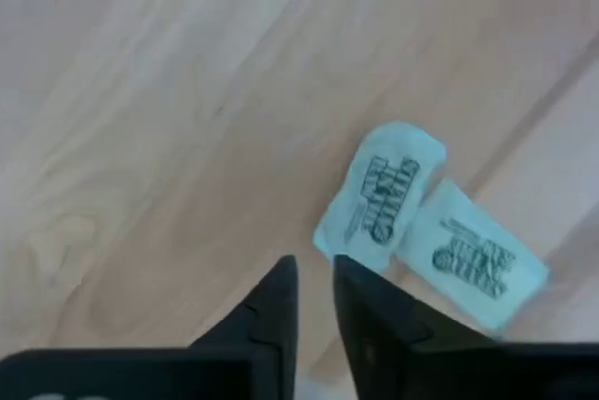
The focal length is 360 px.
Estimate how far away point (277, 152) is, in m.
0.13
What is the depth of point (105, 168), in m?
0.12
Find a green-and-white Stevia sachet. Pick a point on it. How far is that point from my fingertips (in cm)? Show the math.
Where the fingertips would meet: at (312, 267), depth ~ 11.0 cm
Green-and-white Stevia sachet: at (457, 249), depth ~ 13.6 cm
Ahead = object depth - fingertip depth = 13.6 - 11.0 = 2.6 cm
Right of the fingertips ~ 5.8 cm
Down from the fingertips ~ -0.2 cm
Distance = sqrt(ahead**2 + right**2 + down**2) = sqrt(2.6**2 + 5.8**2 + (-0.2)**2) = 6.4 cm
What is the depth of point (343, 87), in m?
0.12
